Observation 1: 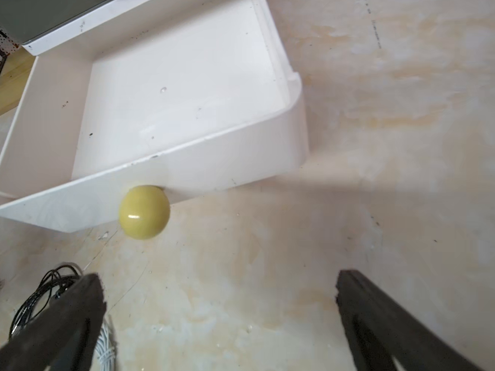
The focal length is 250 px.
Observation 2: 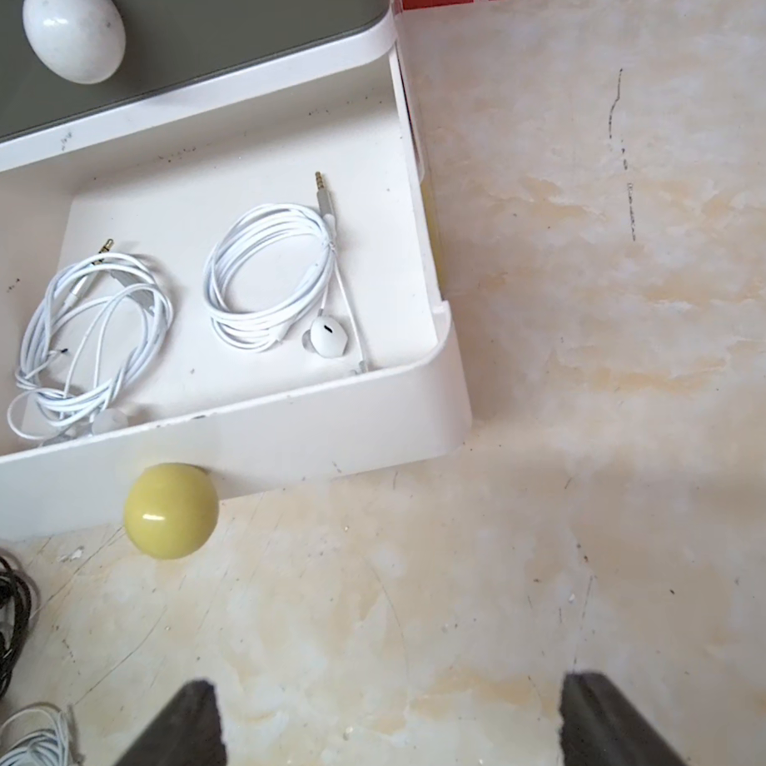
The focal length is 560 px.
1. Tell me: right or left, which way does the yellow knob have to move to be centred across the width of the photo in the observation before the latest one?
Right.
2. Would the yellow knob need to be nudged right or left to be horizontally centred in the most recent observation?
Right.
